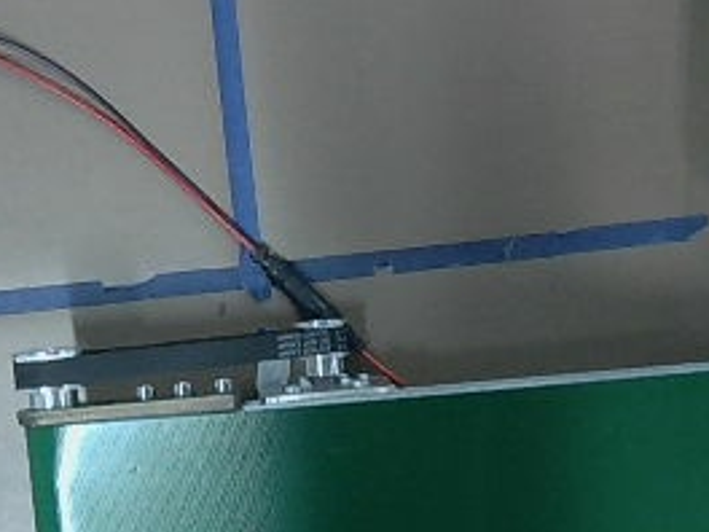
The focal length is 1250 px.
Say the depth of the spot at x=538, y=339.
about 52 centimetres
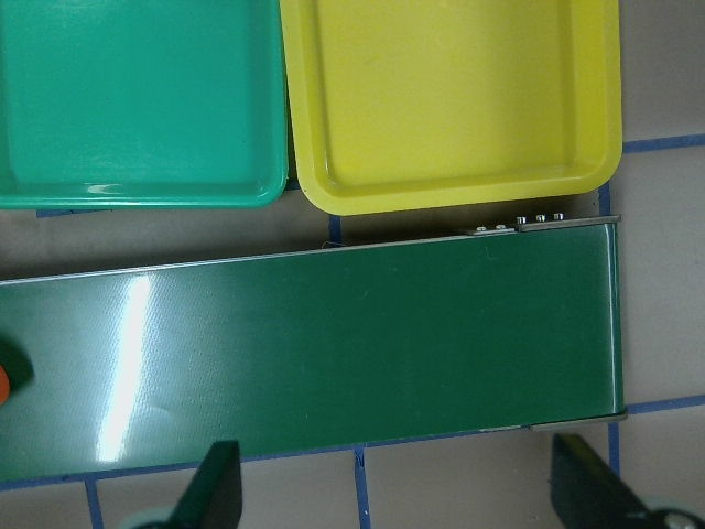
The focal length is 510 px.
Say the depth of the spot at x=535, y=44.
about 43 centimetres
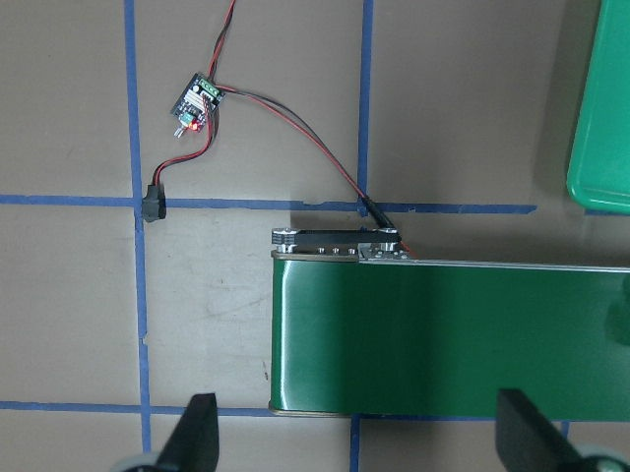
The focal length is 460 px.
Say the depth of the spot at x=6, y=176.
about 48 centimetres
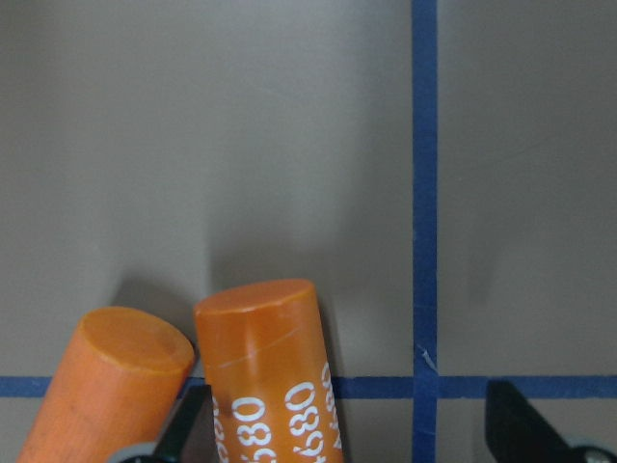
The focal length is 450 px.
Say the depth of the spot at x=331, y=423.
about 17 centimetres
